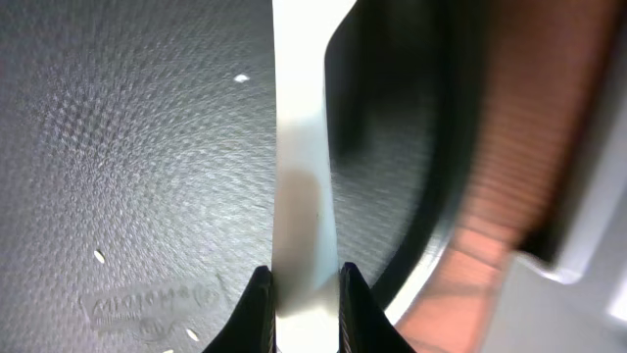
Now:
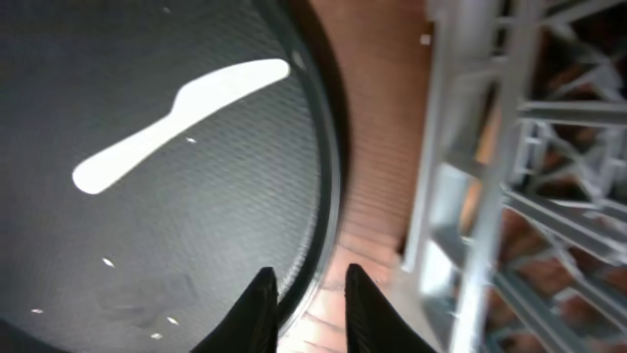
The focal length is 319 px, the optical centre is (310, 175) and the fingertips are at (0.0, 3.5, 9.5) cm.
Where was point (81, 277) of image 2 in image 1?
[62, 275]
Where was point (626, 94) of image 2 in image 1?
out of view
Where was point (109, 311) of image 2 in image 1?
[103, 321]
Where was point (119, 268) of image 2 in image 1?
[117, 264]
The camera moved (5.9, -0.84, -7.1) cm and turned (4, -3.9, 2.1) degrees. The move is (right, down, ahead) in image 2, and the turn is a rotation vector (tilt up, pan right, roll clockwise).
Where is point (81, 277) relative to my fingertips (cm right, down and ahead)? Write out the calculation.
In image 1: (62, 275)
Lens distortion: small
Without the rotation = (62, 275) rotated by (-4, 3.9, -2.1) degrees = (94, 303)
Shift in y = 303 - 277 = 26 px
Pixels from centre = 303 - 175 = 128 px
Depth = (focal length × move down - pixels from centre × move ahead) / shift = (319 × (-0.84) - 128 × (-7.1)) / 26 = (-267.96 - (-908.8)) / 26 = 640.84 / 26 = 24.6 cm
Right of the camera ≈ -17.8 cm
Down from the camera ≈ 8.0 cm
Offset = (right, down, depth) - fingertips = (-17.8, 8.0, 24.6) - (0.0, 3.5, 9.5) = (-17.8, 4.5, 15.1) cm
Would closing now pinch that exact spot? no
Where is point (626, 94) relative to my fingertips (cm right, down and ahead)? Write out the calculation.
In image 1: out of view, so can't triangulate
Depth ≈ 18.2 cm
Right of the camera ≈ 18.2 cm
Down from the camera ≈ -4.6 cm
Offset = (right, down, depth) - fingertips = (18.2, -4.6, 18.2) - (0.0, 3.5, 9.5) = (18.2, -8.1, 8.7) cm
Would closing now pinch that exact spot? no
